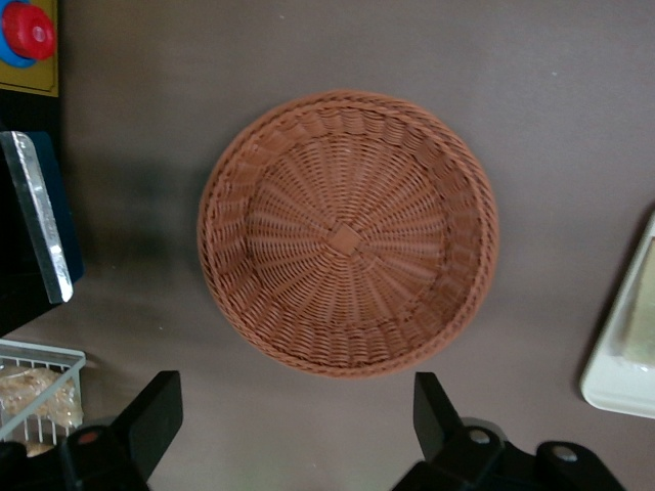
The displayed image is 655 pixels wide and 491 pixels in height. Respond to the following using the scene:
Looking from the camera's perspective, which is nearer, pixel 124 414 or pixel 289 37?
pixel 124 414

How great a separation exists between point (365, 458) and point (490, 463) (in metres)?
0.498

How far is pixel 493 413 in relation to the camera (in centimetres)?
49.9

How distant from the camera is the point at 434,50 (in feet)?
1.241

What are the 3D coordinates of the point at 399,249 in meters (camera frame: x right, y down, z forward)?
(0.075, -0.002, 0.427)

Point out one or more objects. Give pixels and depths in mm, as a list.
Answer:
- empty basket (348, 232): 427 mm
- tray (622, 381): 467 mm

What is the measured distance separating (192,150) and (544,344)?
0.457 meters

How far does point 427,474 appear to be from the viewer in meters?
0.084

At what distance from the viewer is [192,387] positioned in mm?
517

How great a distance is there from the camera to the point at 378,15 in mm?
373

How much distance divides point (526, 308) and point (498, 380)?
99 millimetres

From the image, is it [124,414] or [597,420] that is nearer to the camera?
[124,414]

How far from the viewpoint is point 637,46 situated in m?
0.367

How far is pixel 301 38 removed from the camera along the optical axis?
38.3 cm

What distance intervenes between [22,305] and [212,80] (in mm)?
293

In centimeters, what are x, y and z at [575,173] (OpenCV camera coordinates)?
(25.1, -7.9, 40.4)

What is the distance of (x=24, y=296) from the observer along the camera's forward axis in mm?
390
